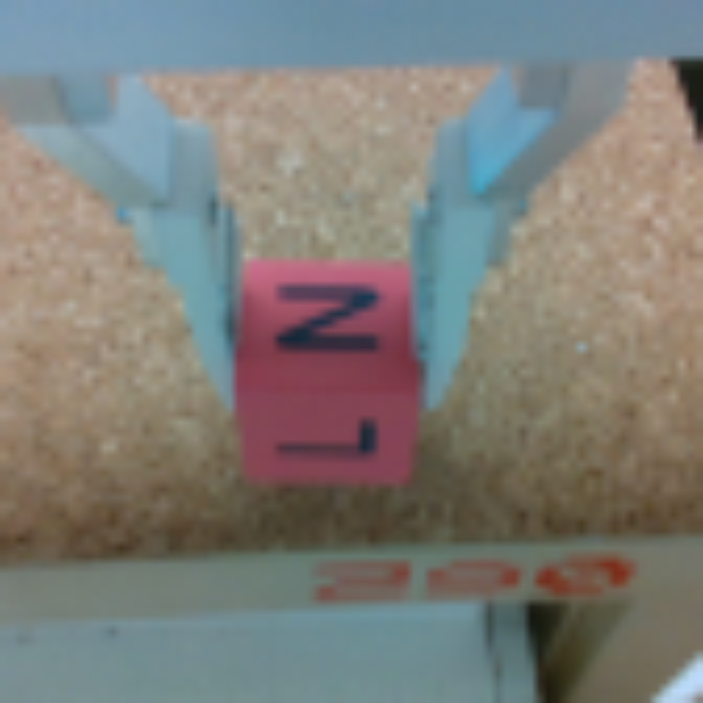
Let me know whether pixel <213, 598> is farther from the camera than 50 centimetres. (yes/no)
No
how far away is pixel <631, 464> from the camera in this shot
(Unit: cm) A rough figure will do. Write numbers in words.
Twenty-one centimetres
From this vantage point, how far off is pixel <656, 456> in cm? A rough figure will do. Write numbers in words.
Twenty-two centimetres
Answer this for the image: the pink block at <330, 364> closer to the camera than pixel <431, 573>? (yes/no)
Yes
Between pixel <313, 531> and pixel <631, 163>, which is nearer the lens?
Pixel <313, 531>
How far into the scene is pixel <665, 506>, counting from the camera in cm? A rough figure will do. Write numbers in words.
Twenty-one centimetres
